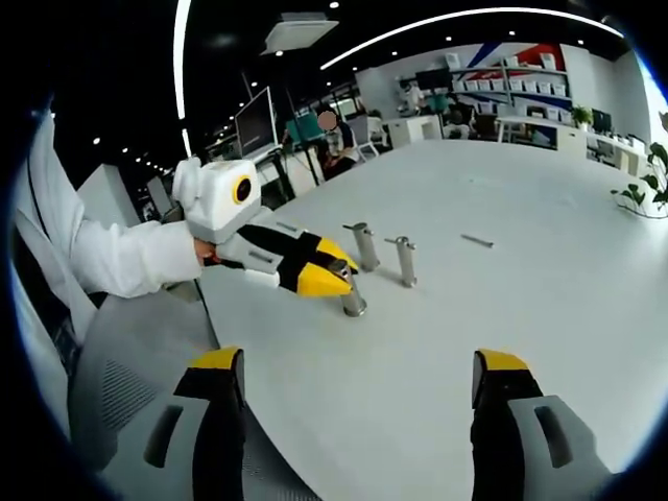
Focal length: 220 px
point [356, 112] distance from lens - 4.823 m
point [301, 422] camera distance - 0.152 m
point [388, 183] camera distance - 0.568 m
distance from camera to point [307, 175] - 2.173 m
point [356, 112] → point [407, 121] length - 2.602 m
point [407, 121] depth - 2.887 m
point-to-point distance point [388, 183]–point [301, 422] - 0.560 m
